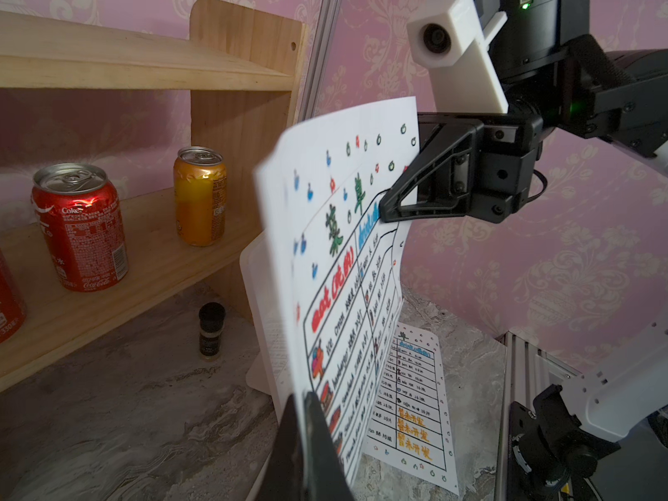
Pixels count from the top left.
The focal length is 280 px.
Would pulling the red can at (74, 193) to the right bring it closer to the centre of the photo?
yes
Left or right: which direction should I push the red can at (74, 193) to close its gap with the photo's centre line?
right
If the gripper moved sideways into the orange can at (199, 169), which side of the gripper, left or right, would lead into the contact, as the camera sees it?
left
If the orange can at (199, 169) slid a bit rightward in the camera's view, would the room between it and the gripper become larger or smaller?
smaller
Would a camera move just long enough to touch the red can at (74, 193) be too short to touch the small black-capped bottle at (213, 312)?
yes
